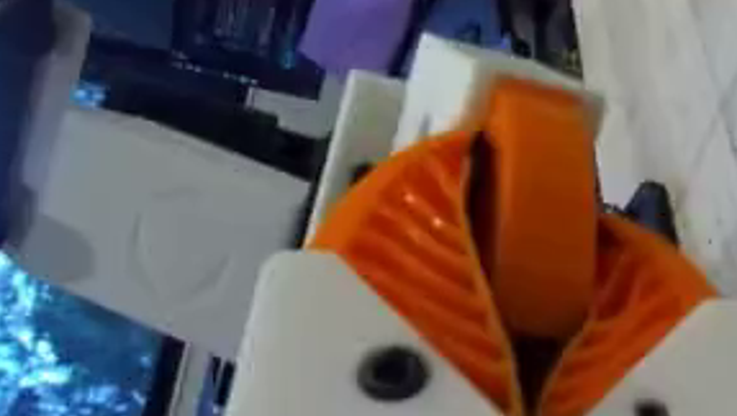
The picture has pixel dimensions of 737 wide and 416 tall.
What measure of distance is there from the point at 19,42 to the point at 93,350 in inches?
103.42

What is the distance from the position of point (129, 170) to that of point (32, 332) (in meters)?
2.65

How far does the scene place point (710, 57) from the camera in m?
0.46

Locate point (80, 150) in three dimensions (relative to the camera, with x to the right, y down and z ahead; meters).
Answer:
(-0.085, -0.018, 0.297)

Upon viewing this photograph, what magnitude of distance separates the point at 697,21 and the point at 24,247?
1.140 feet

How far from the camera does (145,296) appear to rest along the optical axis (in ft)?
0.97

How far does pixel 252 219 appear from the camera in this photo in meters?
0.28

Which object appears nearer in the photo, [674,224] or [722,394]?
[722,394]

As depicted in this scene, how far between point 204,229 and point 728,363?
0.18m

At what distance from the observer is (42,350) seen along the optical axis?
277.6cm

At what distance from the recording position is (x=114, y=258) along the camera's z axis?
0.30 meters

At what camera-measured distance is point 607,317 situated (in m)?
0.16

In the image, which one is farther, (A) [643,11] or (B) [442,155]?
(A) [643,11]

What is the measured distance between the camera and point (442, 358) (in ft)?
0.48

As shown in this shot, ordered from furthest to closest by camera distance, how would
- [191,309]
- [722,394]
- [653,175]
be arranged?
[653,175]
[191,309]
[722,394]

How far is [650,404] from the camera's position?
5.64 inches

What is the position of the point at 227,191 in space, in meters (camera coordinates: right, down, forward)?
(-0.040, -0.005, 0.284)

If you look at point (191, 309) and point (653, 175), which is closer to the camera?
point (191, 309)

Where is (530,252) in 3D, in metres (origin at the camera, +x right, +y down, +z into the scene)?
(0.029, 0.008, 0.169)

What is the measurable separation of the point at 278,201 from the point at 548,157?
0.390 feet

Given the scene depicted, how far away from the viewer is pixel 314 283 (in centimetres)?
16.0

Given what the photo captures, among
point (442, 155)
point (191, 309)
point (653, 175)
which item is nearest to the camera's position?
point (442, 155)

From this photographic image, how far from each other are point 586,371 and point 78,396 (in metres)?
2.78
